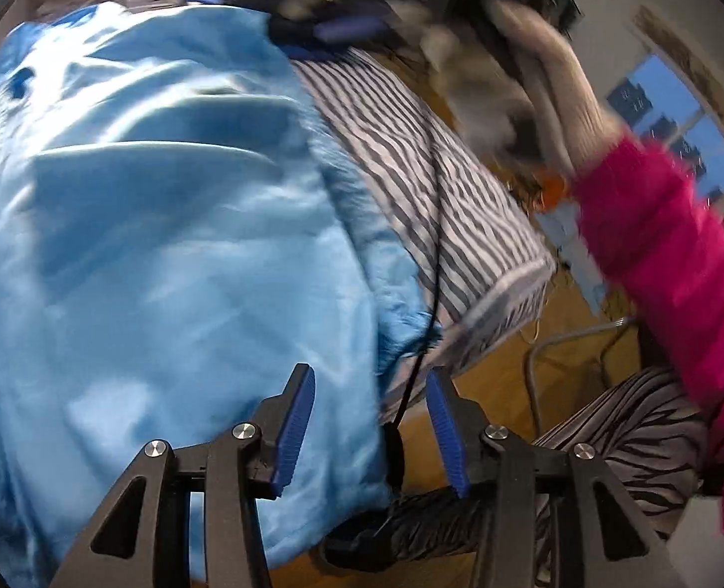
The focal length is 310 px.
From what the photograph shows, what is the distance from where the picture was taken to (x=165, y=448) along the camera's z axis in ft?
0.22

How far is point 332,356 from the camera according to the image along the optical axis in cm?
16.5

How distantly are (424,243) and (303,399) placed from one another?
0.20 m

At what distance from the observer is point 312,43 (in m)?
0.34

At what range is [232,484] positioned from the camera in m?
0.06

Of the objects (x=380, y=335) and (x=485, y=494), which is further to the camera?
(x=380, y=335)

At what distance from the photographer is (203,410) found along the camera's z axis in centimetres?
12.6

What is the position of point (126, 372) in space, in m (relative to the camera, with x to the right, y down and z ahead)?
(-0.117, 0.038, 0.115)

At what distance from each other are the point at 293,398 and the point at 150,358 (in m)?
0.09

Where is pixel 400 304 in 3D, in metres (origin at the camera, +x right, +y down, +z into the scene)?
(0.024, 0.006, 0.191)

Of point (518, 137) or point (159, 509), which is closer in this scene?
point (159, 509)

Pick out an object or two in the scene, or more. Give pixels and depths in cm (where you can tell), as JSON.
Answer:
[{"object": "large light-blue garment", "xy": [167, 240], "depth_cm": 15.4}, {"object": "thin black cable", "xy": [438, 259]}, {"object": "pink sleeve", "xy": [675, 269]}]

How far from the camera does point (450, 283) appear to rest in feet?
0.86

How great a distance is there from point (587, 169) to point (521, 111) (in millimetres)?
57

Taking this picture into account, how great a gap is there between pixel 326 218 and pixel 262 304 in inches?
3.09

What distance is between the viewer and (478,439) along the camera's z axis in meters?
0.08

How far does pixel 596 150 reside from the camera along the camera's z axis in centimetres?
13.3

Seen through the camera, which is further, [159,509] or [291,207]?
[291,207]
